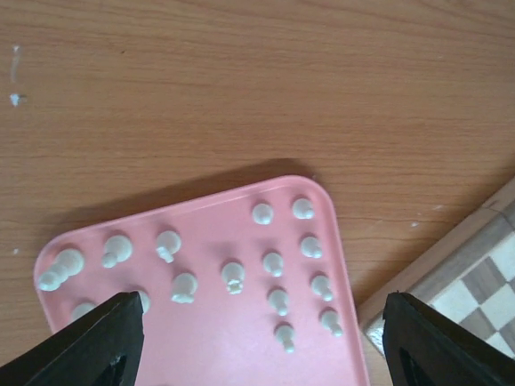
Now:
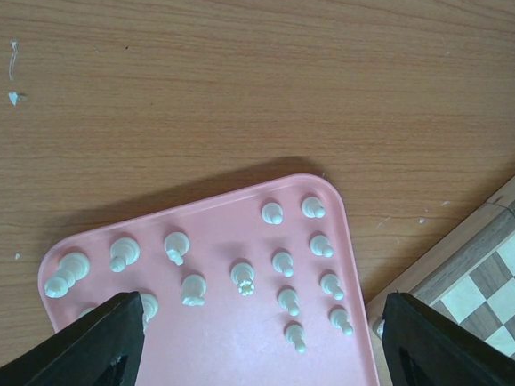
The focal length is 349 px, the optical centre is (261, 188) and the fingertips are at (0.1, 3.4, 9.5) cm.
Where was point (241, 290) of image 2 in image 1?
[230, 288]
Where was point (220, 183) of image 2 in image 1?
[211, 184]
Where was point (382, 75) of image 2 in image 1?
[373, 79]
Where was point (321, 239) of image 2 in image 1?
[311, 241]
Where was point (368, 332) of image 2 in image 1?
[359, 334]
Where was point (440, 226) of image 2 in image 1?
[433, 230]
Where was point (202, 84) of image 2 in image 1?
[195, 88]
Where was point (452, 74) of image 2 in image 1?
[445, 78]
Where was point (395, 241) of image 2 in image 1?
[387, 244]
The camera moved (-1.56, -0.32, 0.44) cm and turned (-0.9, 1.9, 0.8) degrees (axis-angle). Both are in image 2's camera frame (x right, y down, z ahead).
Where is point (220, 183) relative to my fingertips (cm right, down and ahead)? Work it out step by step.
Same point in image 1: (211, 184)
Lens distortion: small
With the camera's turn undone = (211, 184) rotated by (0.9, -1.9, -0.8) degrees = (199, 179)
Shift in x = 199 - 220 = -21 px
Pixels from centre = 199 - 261 = -62 px
Depth = (focal length * move right - pixels from centre * move ahead) / shift = (349 * (-1.56) - (-62) * 0.44) / (-21) = (-544.44 - (-27.28)) / (-21) = -517.16 / (-21) = 24.6 cm
Right of the camera = (x - centre x) * depth / focal length = (220 - 261) * 24.6 / 349 = -2.9 cm
Down from the camera = (y - centre y) * depth / focal length = (183 - 188) * 24.6 / 349 = -0.4 cm
Offset = (right, down, depth) - fingertips = (-2.9, -0.4, 24.6) - (0.1, 3.4, 9.5) = (-3.0, -3.8, 15.1) cm
Between the fingers? no
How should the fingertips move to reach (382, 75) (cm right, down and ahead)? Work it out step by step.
Same point in image 1: (373, 79)
Lens distortion: small
With the camera's turn undone = (373, 79) rotated by (0.9, -1.9, -0.8) degrees = (359, 73)
Shift in x = 359 - 382 = -23 px
Pixels from centre = 359 - 261 = 98 px
Depth = (focal length * move right - pixels from centre * move ahead) / shift = (349 * (-1.56) - 98 * 0.44) / (-23) = (-544.44 - 43.12) / (-23) = -587.56 / (-23) = 25.5 cm
Right of the camera: about 8.9 cm
Down from the camera: about -8.4 cm
Offset = (right, down, depth) - fingertips = (8.9, -8.4, 25.5) - (0.1, 3.4, 9.5) = (8.8, -11.8, 16.0) cm
Between the fingers? no
